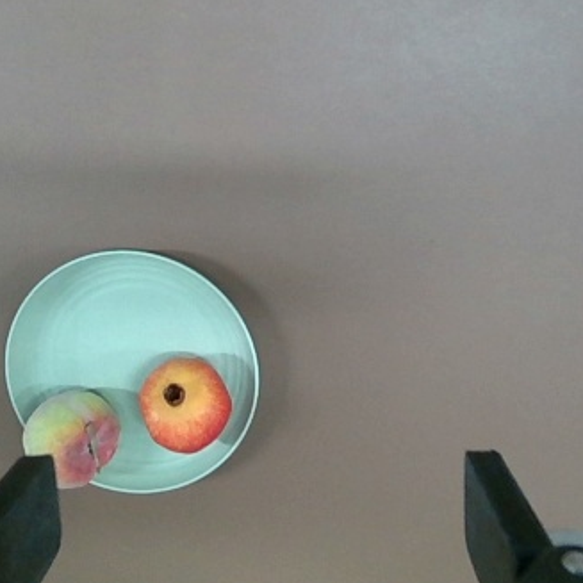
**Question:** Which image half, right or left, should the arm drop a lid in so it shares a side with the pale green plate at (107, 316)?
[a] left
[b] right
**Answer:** [a]

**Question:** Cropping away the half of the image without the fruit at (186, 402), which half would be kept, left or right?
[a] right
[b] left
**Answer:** [b]

